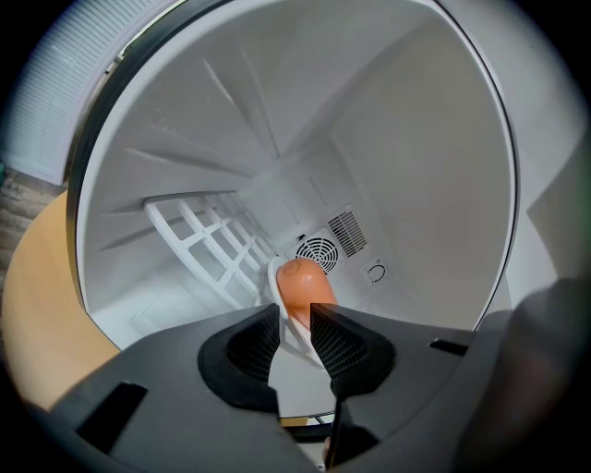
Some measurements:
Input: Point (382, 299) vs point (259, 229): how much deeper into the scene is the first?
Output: 5.3cm
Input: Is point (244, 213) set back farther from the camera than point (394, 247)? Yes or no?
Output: No
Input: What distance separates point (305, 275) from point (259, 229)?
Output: 13.1cm
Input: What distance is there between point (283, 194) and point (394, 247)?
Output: 22.8cm
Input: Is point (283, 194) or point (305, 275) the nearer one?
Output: Point (305, 275)
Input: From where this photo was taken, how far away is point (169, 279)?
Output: 20.4cm
